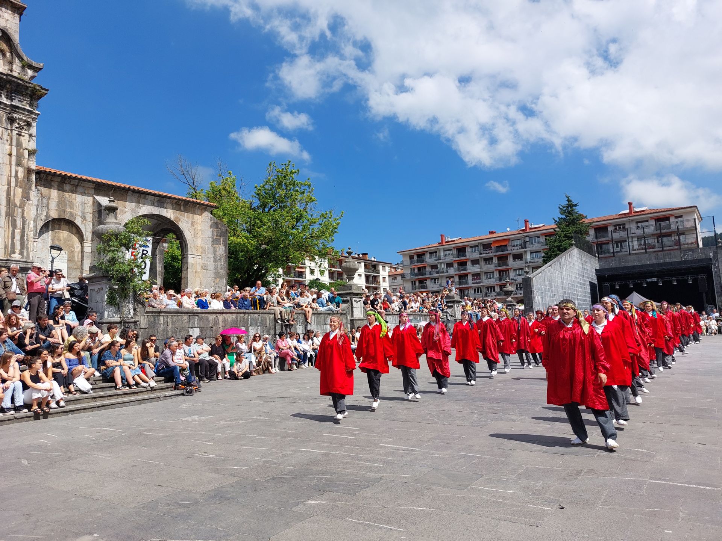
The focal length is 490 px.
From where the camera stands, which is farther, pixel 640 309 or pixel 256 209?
pixel 256 209

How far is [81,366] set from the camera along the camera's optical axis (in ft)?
33.2

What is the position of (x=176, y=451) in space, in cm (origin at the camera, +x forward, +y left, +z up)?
(605, 226, -222)

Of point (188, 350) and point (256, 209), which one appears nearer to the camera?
point (188, 350)

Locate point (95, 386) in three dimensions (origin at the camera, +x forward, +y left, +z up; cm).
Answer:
(1061, 571, -249)

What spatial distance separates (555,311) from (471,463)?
9060mm

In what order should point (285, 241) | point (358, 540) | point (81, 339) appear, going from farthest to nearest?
point (285, 241) → point (81, 339) → point (358, 540)

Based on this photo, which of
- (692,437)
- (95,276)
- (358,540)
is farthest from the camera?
(95,276)

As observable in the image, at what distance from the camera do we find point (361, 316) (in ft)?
71.5

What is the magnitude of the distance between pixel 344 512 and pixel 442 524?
2.55ft

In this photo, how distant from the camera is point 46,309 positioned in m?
13.1

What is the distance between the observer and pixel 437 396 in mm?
10211

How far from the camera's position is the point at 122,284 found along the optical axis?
1309 centimetres

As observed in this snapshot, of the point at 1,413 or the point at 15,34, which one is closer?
the point at 1,413

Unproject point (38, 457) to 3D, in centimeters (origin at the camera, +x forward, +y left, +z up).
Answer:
(603, 394, -228)

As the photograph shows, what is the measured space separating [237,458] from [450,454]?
2.42 m

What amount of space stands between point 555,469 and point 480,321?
8858mm

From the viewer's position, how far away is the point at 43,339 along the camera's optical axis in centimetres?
1088

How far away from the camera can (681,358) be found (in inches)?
679

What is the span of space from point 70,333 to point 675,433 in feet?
41.5

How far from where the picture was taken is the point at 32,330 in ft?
34.4

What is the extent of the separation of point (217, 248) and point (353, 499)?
70.3 feet

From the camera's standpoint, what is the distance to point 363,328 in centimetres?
937
